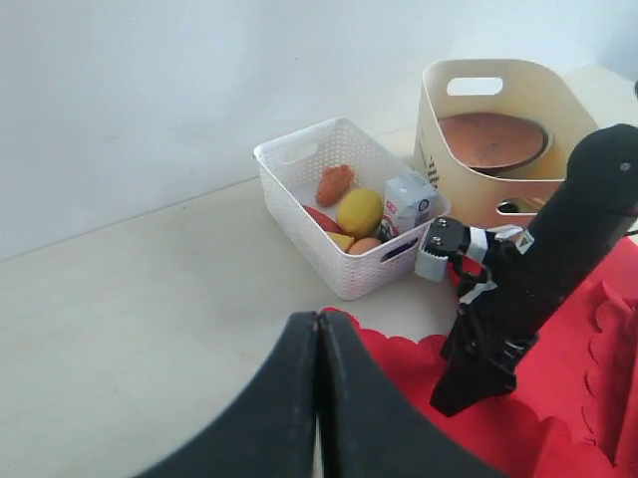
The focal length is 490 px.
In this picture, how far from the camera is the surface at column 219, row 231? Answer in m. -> 0.630 meters.
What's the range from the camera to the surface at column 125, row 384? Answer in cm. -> 48.3 centimeters.
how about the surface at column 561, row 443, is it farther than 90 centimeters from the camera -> No.
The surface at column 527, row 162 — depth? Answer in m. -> 0.602 meters.
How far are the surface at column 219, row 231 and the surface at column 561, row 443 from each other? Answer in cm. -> 42.9 centimeters.
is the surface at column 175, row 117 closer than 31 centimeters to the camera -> No.
